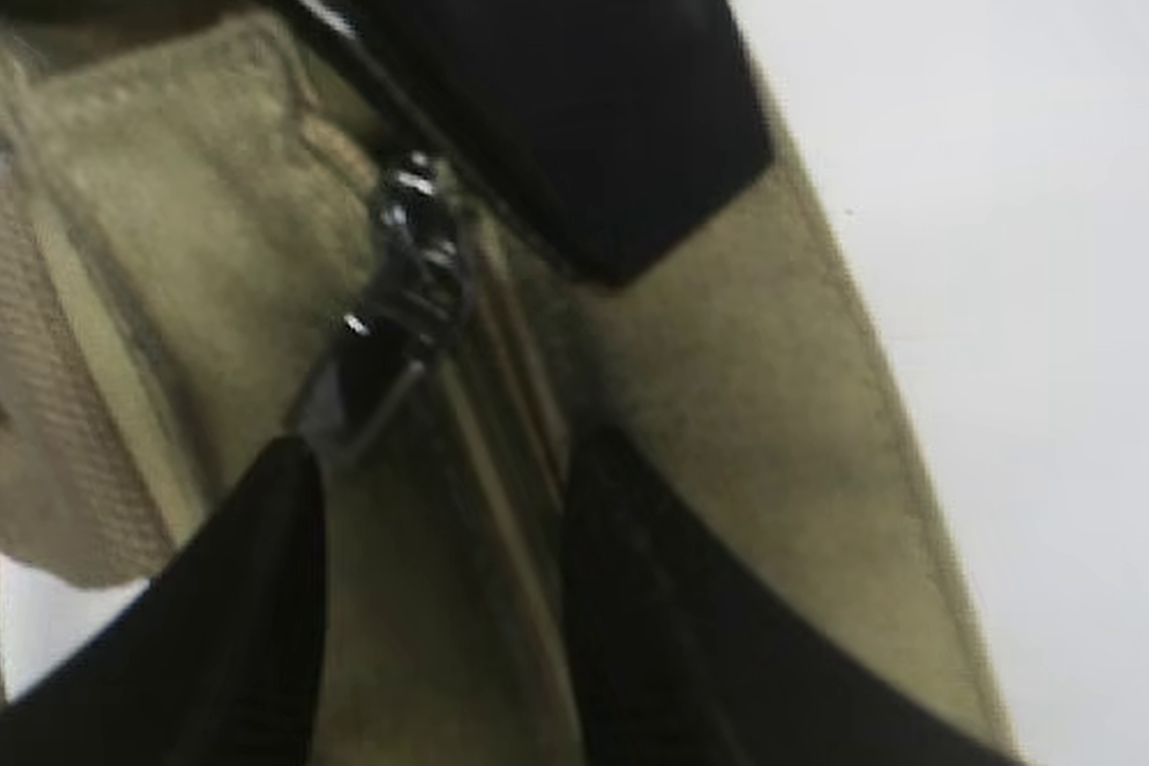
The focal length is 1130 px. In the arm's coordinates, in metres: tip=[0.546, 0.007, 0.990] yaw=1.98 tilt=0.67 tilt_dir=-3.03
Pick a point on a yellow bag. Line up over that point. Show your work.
Yellow bag: at (160, 266)
Where the gripper would land: (419, 532)
Gap right in the picture ≈ -0.032 m
Gap up in the picture ≈ 0.030 m
Picture right, in the arm's axes = (cos(yaw), sin(yaw)) = (cos(1.98), sin(1.98)) = (-0.398, 0.917)
Picture up, in the arm's axes = (-sin(yaw), cos(yaw)) = (-0.917, -0.398)
Move = gap right × picture right + gap up × picture up = -0.032 × (-0.398, 0.917) + 0.030 × (-0.917, -0.398) = (-0.015, -0.041) m
New position = tip + move = (0.546, 0.007) + (-0.015, -0.041) = (0.531, -0.034) m
Distance to move = √((-0.015)² + (-0.041)²) = 0.044 m
Lined up before the move (within 0.02 m)? 0.044 ≥ 0.02, so no
